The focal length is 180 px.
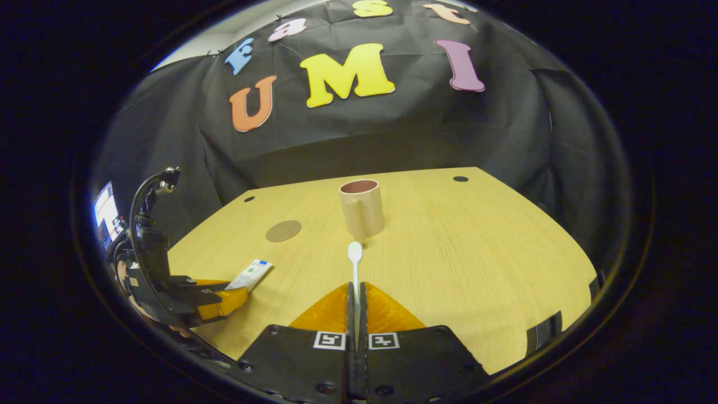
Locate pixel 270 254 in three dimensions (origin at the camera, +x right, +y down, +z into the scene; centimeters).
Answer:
(-18.8, 11.1, 32.8)

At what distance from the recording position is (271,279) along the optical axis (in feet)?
0.854

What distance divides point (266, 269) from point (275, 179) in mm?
618

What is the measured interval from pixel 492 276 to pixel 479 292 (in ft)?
0.126

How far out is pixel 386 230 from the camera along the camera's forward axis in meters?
0.357

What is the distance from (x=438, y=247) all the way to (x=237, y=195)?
3.296ft

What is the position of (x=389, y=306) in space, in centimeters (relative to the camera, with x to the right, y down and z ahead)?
(1.9, 7.6, 10.3)

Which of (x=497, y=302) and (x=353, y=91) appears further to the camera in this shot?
(x=353, y=91)

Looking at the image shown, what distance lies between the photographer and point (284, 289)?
0.240 metres

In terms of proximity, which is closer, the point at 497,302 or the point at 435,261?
the point at 497,302

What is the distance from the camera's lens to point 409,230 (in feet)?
1.126

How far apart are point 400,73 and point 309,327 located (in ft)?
2.577

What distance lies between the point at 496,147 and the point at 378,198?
60.9cm

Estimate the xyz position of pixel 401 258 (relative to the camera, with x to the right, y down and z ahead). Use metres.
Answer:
(0.065, 0.094, 0.277)

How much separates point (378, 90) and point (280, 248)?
66.8 centimetres

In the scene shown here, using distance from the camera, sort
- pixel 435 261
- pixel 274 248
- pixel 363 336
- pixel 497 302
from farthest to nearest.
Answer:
pixel 274 248
pixel 435 261
pixel 497 302
pixel 363 336

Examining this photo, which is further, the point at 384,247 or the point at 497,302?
the point at 384,247

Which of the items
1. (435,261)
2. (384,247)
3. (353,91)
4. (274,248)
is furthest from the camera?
(353,91)

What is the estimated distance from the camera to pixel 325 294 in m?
0.227

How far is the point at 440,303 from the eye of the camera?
18.3cm

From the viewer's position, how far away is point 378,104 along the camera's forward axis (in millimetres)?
571

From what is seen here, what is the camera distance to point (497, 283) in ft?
0.586

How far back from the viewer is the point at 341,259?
0.296 m
